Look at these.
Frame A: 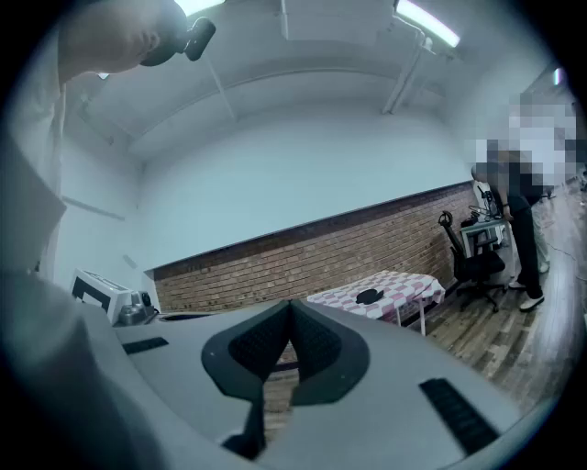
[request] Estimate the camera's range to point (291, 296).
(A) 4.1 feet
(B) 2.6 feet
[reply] A
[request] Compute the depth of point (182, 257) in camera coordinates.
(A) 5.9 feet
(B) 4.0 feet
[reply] B
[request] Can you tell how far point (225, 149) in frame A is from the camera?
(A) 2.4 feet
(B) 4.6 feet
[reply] B
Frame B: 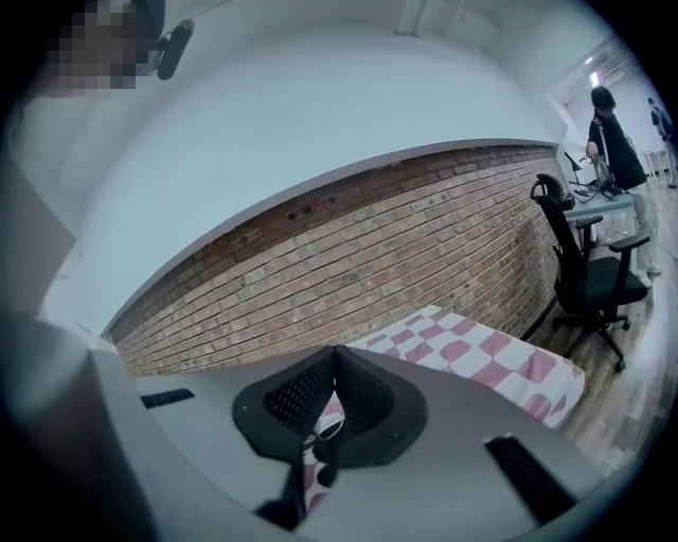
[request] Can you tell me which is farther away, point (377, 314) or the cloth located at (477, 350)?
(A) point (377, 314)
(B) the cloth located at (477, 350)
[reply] A
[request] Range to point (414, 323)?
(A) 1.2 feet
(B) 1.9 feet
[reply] B
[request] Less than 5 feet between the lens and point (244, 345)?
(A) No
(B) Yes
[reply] B
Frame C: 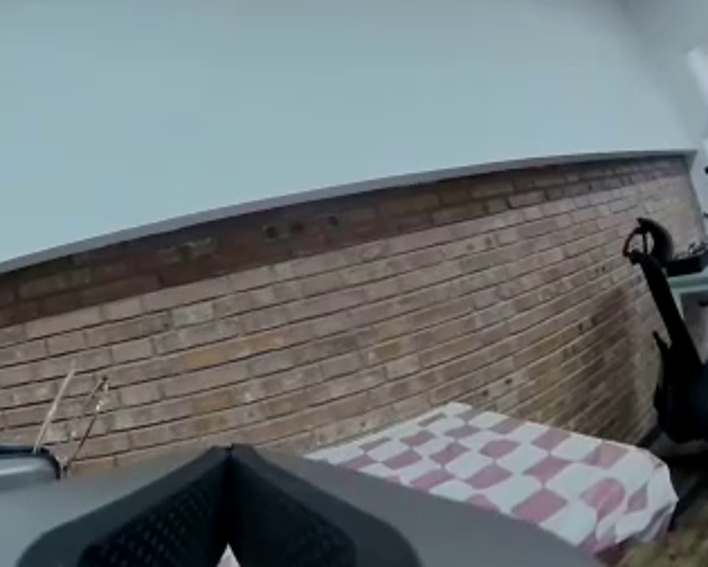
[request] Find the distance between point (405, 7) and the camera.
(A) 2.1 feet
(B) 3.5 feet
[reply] B
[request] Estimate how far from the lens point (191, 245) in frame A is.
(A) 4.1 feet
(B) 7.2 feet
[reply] A
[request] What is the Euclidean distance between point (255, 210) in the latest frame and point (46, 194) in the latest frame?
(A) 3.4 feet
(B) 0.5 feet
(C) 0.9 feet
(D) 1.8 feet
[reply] D
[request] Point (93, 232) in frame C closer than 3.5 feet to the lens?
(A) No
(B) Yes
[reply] B
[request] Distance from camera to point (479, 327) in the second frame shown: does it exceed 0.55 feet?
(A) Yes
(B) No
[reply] A
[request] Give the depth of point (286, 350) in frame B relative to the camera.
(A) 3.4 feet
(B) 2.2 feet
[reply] B
